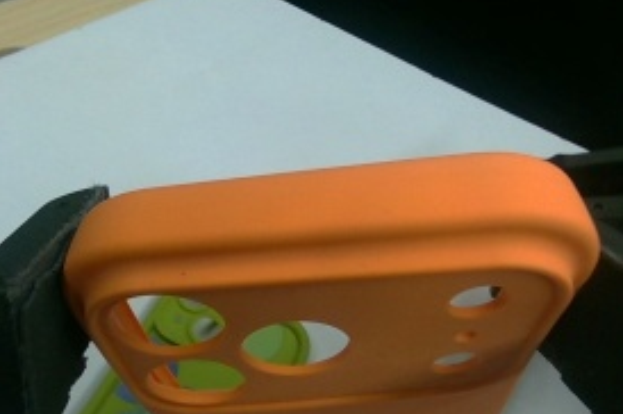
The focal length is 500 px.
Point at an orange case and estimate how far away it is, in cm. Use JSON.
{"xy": [430, 253], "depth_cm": 6.1}
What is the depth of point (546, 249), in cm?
6.1
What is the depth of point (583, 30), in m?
0.607
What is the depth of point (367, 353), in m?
0.079
